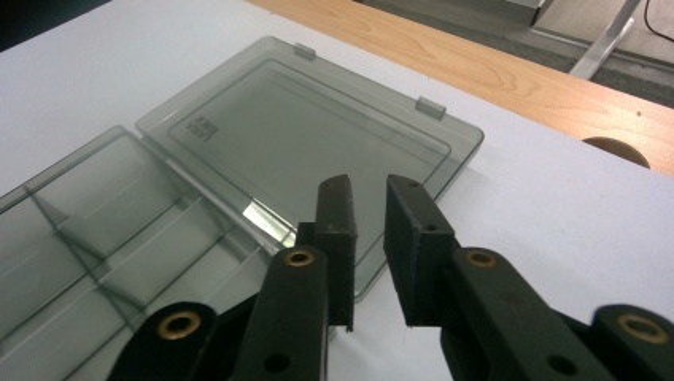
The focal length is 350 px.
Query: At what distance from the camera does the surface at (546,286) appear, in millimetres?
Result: I'd estimate 189 millimetres.
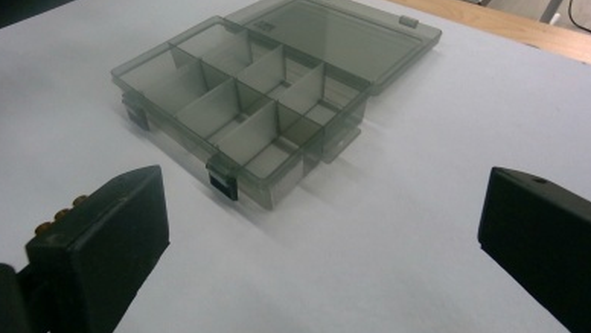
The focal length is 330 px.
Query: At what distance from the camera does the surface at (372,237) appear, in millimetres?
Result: I'd estimate 231 millimetres.
